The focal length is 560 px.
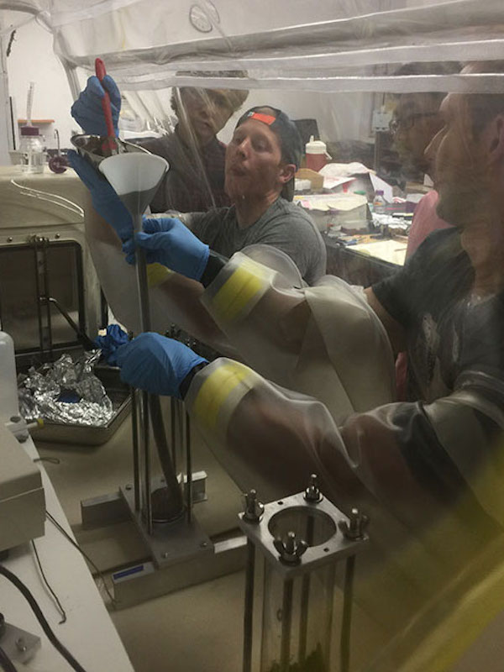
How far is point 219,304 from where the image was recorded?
1067mm

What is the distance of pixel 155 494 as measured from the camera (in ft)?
3.97

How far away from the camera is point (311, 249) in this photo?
1022 millimetres

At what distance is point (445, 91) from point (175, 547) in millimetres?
935

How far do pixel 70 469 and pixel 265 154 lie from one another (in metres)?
0.90

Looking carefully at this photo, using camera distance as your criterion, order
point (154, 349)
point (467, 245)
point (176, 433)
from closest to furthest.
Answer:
point (467, 245) < point (154, 349) < point (176, 433)

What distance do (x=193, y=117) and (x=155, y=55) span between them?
20 cm

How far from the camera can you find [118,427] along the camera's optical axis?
5.08 ft

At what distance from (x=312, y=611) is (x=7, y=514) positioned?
20.3 inches

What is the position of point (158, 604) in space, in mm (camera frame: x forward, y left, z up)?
(1057, 177, -508)

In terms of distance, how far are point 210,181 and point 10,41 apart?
1531 millimetres

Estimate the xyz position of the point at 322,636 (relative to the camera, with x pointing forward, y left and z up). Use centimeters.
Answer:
(70, -9, -37)

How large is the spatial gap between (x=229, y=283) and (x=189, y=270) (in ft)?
0.43

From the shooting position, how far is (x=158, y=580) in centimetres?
108

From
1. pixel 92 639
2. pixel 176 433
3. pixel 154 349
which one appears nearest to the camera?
pixel 92 639

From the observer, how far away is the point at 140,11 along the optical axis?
1.19 m

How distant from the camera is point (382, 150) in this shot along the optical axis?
740mm

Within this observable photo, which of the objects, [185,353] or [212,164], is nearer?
[185,353]

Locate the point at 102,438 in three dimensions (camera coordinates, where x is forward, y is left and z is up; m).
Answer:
(1.47, 0.40, -0.27)

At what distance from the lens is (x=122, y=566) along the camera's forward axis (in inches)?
44.3

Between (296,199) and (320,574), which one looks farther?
(296,199)

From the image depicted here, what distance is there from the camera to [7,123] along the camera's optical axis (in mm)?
3023

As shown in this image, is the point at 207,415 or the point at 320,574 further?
the point at 207,415
